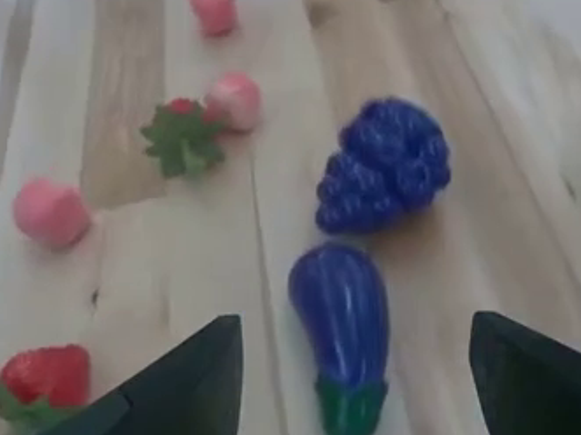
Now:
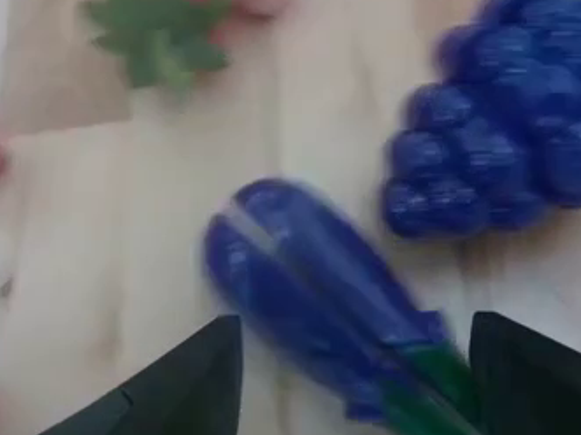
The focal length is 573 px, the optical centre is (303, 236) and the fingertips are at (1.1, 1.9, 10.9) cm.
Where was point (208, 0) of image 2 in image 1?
[213, 123]
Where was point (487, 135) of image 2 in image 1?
[364, 170]
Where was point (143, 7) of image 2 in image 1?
[176, 129]
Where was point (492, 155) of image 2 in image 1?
[368, 180]
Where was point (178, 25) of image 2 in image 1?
[196, 138]
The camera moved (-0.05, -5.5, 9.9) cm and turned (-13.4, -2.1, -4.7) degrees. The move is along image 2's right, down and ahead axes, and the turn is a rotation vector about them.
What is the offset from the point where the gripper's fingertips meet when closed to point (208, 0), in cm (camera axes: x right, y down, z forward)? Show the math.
In image 1: (213, 123)
Lens distortion: small
With the camera's turn undone = (213, 123) rotated by (13.4, 2.1, 4.7) degrees = (244, -32)
Disparity in x = 244 − 208 = 36 px
Pixels from centre = 244 − 303 = -59 px
Depth = (focal length × move right − pixels from centre × move ahead) / disparity = (573 × (-0.05) − (-59) × 9.9) / 36 = (-28.65 − (-584.1)) / 36 = 555.45 / 36 = 15.4 cm
Right of the camera = (x − centre x) × depth / focal length = (208 − 303) × 15.4 / 573 = -2.6 cm
Down from the camera = (y − centre y) × depth / focal length = (0 − 236) × 15.4 / 573 = -6.3 cm
From the fingertips = (right, down, depth) − fingertips = (-2.6, -6.3, 15.4) − (1.1, 1.9, 10.9) = (-3.7, -8.2, 4.5) cm
Between the fingers? no
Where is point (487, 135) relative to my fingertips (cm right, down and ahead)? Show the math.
In image 1: (364, 170)
Lens distortion: small
With the camera's turn undone = (364, 170) rotated by (13.4, 2.1, 4.7) degrees = (401, 34)
Disparity in y = 34 − 135 = -101 px
Pixels from centre = 34 − 236 = -202 px
Depth = (focal length × move down − pixels from centre × move ahead) / disparity = (573 × (-5.5) − (-202) × 9.9) / (-101) = (-3151.5 − (-1999.8)) / (-101) = -1151.7 / (-101) = 11.4 cm
Right of the camera = (x − centre x) × depth / focal length = (487 − 303) × 11.4 / 573 = 3.7 cm
Down from the camera = (y − centre y) × depth / focal length = (135 − 236) × 11.4 / 573 = -2.0 cm
From the fingertips = (right, down, depth) − fingertips = (3.7, -2.0, 11.4) − (1.1, 1.9, 10.9) = (2.6, -3.9, 0.5) cm
Between the fingers? no
